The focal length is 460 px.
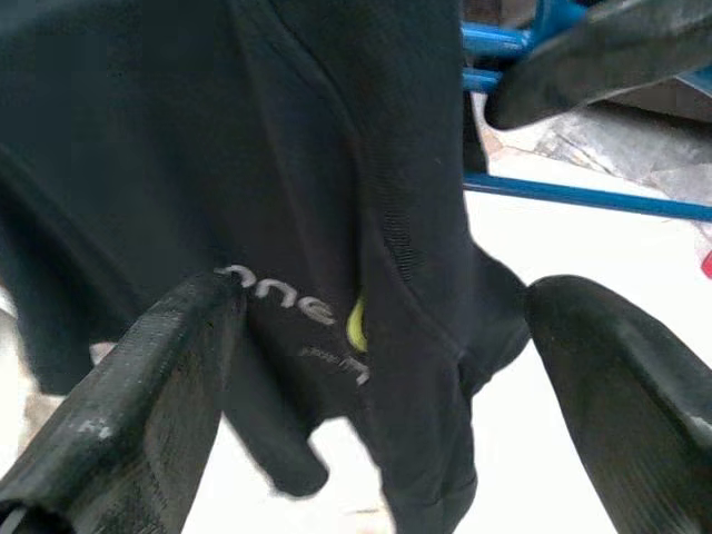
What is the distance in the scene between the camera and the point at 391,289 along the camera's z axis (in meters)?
0.108

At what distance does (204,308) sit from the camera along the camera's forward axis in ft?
0.260

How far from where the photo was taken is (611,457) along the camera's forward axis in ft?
0.230

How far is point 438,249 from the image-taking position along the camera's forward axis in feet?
0.332

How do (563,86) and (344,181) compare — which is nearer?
(344,181)

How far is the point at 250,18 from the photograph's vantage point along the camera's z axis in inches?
3.18

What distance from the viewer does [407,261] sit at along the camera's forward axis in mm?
102

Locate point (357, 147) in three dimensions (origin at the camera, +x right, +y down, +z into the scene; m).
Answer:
(-0.001, -0.023, 0.088)

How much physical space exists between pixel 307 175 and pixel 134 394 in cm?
5.6

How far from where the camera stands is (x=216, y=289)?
0.291 feet

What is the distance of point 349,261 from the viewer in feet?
0.377

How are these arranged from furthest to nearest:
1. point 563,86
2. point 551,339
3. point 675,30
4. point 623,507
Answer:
point 563,86, point 675,30, point 551,339, point 623,507

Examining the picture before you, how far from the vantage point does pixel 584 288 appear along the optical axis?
8.7 centimetres

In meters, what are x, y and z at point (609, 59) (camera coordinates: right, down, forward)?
(0.072, -0.060, 0.129)

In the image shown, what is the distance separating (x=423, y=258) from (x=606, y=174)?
4.163 feet

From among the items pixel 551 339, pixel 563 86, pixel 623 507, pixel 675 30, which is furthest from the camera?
pixel 563 86

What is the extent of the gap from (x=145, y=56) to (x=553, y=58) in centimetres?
11.5

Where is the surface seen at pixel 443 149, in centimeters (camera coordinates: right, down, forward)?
(1.6, -2.2, 8.7)

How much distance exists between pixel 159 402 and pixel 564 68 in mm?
141

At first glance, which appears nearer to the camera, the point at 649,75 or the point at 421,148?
the point at 421,148

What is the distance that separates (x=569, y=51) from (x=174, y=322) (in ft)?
0.438
